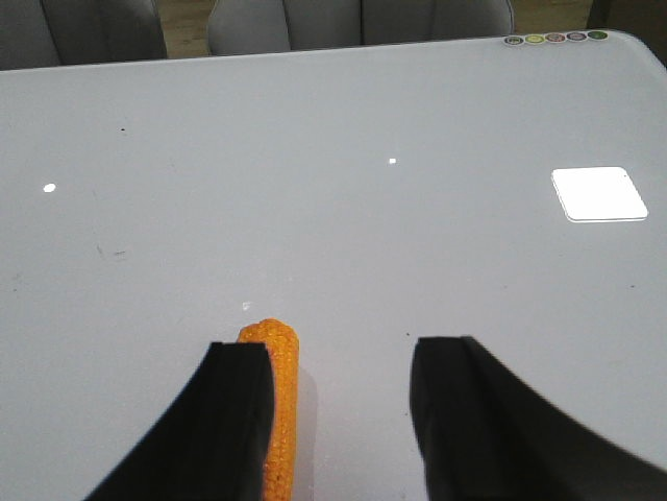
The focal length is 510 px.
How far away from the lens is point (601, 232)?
1.521 ft

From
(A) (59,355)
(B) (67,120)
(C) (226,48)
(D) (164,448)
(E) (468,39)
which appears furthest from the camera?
(C) (226,48)

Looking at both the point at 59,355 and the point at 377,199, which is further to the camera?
the point at 377,199

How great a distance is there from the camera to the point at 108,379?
0.39 meters

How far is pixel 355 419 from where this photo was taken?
0.36 meters

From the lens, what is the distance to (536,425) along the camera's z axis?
8.1 cm

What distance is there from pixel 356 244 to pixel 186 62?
459mm

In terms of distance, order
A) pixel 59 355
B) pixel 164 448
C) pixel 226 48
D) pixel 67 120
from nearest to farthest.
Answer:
1. pixel 164 448
2. pixel 59 355
3. pixel 67 120
4. pixel 226 48

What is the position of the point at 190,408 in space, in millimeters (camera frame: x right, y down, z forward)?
(-25, 30, 91)

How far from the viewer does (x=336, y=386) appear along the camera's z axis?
1.231 ft

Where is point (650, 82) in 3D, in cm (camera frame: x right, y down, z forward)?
(39.2, -19.0, 63.3)

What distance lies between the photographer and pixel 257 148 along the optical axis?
0.60 m

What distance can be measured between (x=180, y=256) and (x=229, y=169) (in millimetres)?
132

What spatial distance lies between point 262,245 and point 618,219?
0.33m

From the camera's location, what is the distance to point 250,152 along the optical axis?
0.59 m

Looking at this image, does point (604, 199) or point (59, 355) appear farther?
point (604, 199)

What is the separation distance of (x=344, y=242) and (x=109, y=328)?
21.4 cm

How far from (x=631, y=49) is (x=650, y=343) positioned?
0.49 m

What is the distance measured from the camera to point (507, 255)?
45.2cm

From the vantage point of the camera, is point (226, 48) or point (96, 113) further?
point (226, 48)

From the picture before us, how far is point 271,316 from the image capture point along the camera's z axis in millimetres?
425

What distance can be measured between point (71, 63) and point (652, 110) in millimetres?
1024

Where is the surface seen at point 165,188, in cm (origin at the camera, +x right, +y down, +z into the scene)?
(-17.8, -5.4, 55.6)
